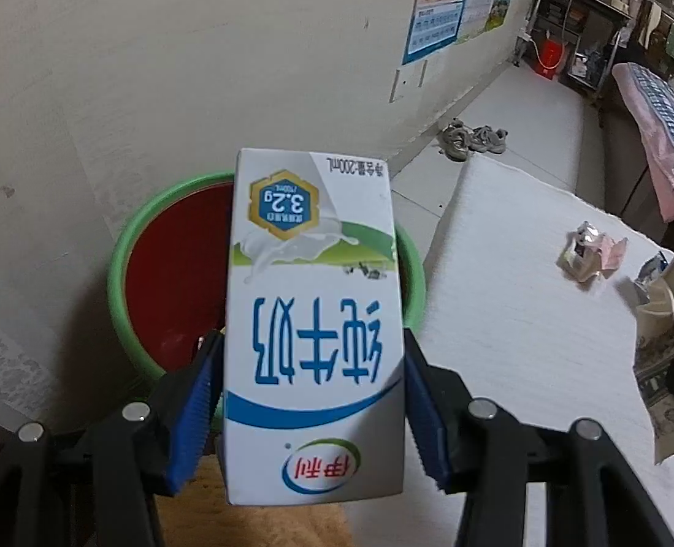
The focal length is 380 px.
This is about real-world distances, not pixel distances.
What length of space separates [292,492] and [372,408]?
0.03 metres

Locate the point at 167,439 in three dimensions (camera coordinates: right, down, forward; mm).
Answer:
(-37, 38, 73)

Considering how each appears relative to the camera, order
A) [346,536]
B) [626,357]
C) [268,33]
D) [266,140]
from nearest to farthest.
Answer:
[346,536] → [626,357] → [268,33] → [266,140]

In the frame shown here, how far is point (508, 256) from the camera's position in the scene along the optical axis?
1.183ft

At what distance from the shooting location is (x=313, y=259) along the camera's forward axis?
109 millimetres

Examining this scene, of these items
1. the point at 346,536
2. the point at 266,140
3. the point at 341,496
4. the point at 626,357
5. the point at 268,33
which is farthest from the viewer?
the point at 266,140

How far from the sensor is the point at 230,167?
49.6 cm

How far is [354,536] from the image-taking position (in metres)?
0.20

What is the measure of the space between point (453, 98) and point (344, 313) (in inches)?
57.58

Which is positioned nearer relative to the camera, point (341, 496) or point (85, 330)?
point (341, 496)

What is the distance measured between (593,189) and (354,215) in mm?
1628

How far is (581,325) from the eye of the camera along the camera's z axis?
0.32 meters

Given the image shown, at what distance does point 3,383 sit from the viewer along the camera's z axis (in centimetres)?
31.4

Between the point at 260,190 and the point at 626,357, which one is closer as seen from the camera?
the point at 260,190

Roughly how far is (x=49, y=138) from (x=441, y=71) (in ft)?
3.58

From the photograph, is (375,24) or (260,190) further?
(375,24)

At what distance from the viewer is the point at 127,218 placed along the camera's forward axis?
38.4 cm

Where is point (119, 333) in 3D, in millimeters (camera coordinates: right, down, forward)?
(-147, 44, 226)

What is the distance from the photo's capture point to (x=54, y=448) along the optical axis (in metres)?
0.06

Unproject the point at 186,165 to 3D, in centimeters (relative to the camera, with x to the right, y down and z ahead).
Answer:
(-18.3, -13.1, 42.0)

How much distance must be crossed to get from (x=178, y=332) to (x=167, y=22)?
326 mm

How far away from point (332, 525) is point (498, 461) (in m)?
0.15

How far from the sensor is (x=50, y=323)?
0.35 metres
